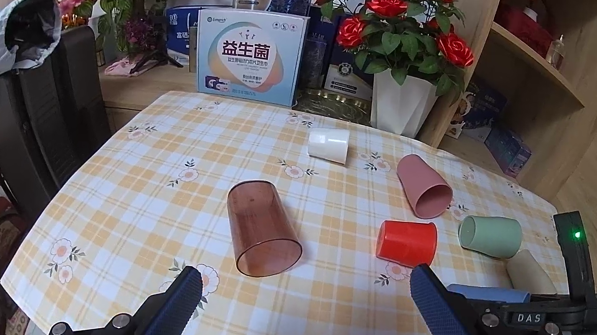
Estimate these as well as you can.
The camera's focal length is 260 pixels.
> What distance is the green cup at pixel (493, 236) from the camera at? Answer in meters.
about 0.331 m
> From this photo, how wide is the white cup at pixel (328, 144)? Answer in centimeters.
about 6.7 cm
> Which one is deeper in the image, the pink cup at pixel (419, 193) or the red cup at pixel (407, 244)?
the pink cup
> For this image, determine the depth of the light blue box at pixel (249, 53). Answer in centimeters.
about 56.6 cm
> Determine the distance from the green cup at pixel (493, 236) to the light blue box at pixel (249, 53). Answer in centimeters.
about 65.3 cm
